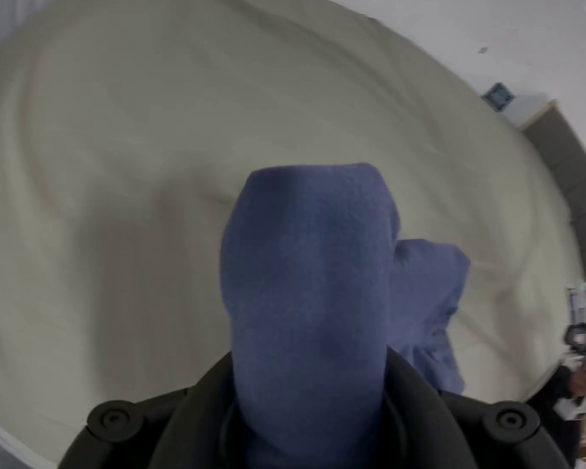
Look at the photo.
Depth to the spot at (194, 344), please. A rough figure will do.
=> 0.15 m
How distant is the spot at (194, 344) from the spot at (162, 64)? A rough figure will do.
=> 0.29 m
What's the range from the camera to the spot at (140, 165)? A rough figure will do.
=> 0.17 m
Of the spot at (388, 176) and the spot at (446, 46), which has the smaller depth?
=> The spot at (388, 176)
